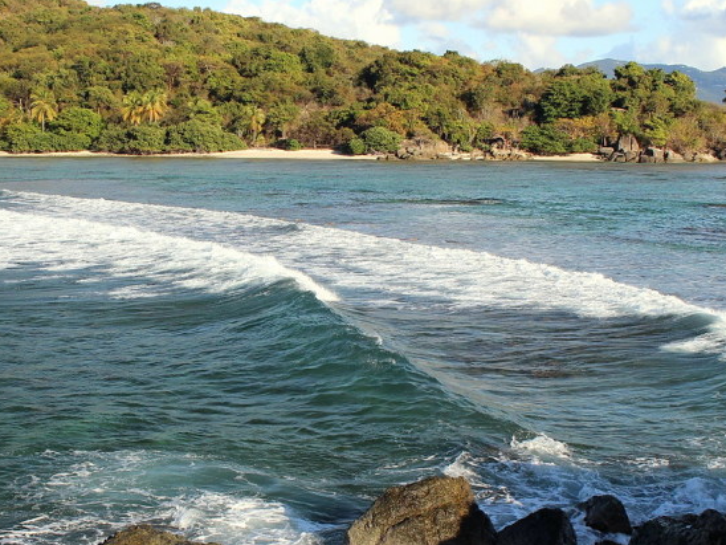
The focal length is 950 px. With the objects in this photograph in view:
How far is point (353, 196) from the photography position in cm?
5002

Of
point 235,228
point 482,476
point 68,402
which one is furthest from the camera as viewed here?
point 235,228

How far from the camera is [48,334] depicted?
16380mm

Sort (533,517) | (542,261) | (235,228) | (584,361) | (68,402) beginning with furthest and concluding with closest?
(235,228), (542,261), (584,361), (68,402), (533,517)

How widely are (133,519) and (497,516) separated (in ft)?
11.9

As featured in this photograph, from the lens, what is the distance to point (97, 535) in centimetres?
855

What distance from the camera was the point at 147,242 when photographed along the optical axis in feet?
95.0

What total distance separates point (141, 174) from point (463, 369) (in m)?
56.1

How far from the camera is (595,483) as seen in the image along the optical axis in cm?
1047

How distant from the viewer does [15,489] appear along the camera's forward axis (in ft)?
31.5

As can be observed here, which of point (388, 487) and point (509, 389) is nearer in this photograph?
point (388, 487)

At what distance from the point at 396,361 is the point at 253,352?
8.66 ft

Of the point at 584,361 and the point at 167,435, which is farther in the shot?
the point at 584,361

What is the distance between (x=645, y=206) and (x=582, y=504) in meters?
38.9

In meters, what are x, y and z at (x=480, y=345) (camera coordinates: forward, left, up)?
(16.63, -2.01, -1.27)

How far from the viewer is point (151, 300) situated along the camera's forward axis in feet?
65.0

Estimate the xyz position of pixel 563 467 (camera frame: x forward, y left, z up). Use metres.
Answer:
(10.90, -2.27, -2.22)

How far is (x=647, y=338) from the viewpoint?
1695cm

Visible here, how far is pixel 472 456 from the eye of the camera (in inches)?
441

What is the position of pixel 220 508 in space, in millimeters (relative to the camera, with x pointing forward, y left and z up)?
(9370, 1436, -2385)

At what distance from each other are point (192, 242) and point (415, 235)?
8.03 metres

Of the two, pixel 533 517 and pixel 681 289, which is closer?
pixel 533 517

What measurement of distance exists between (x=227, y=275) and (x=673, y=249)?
15.0 meters
